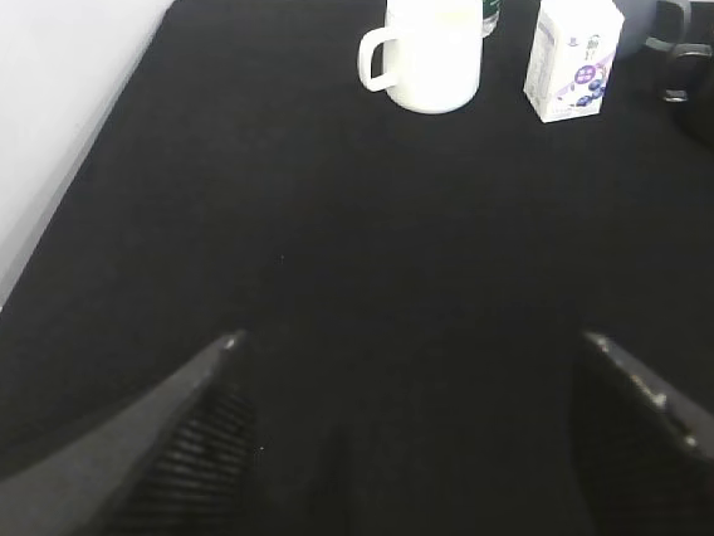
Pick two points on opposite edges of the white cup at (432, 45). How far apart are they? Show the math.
Physical size: about 10.4 cm
Edge pixels: (361, 40), (481, 50)
Size in the image = sqrt((481 - 361)^2 + (50 - 40)^2) = 120 px
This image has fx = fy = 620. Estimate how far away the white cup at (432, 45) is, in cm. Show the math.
Depth = focal length * physical size / size in the image = 620 * 10.4 / 120 = 53.7 cm
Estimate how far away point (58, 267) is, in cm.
43.1
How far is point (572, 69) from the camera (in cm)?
51.7
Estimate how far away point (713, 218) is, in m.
0.476
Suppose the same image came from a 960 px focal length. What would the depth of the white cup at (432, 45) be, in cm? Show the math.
Depth = focal length * physical size / size in the image = 960 * 10.4 / 120 = 83.2 cm
